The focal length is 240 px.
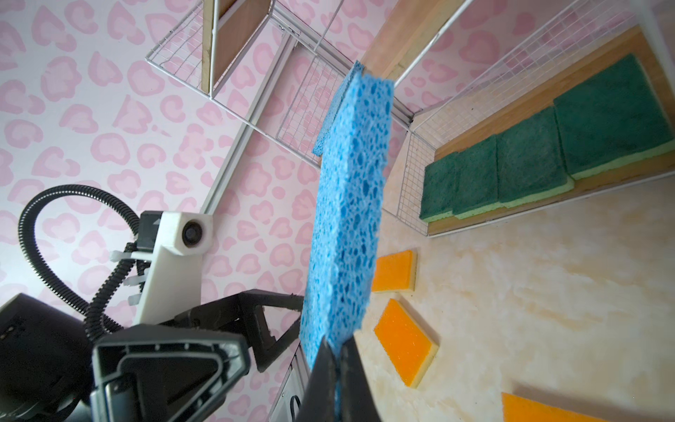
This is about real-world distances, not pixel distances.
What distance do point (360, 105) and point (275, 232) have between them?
0.626m

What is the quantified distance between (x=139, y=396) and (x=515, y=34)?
24.28 inches

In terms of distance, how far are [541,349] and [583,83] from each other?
29.1 cm

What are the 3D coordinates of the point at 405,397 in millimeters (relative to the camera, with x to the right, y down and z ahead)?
(104, 260, 354)

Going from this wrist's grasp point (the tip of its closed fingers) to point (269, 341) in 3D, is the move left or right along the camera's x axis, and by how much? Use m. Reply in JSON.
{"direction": "left", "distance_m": 0.059}

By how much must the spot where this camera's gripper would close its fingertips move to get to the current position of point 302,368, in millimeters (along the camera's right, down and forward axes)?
(-89, 348, 551)

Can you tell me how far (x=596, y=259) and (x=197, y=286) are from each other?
37.8cm

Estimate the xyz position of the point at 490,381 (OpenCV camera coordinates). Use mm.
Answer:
(176, 181, 269)

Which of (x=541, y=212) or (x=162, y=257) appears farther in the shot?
(x=541, y=212)

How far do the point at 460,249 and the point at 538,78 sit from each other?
10.98 inches

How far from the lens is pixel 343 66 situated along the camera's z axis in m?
0.661

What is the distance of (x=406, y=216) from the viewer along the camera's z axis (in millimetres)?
528

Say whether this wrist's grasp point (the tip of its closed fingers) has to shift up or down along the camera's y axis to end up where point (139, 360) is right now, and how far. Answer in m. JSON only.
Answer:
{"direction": "down", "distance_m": 0.022}

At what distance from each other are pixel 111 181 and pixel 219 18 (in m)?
0.528

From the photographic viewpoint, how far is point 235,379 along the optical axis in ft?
0.361

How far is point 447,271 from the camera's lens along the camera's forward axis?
0.380 metres

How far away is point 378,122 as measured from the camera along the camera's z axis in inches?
3.38

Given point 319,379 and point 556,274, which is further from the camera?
point 556,274

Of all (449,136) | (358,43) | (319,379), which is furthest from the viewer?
(358,43)

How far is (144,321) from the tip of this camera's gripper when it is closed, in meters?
0.150

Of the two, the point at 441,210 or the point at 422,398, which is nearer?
the point at 422,398

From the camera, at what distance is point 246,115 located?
23.19 inches

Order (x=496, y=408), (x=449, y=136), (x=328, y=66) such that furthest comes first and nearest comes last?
(x=328, y=66)
(x=449, y=136)
(x=496, y=408)

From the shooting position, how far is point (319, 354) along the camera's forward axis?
80 mm

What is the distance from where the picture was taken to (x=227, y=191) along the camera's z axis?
0.627 m

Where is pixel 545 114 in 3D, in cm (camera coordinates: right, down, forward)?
(27.3, -11.9, 30.6)

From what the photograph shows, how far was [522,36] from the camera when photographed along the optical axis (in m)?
0.398
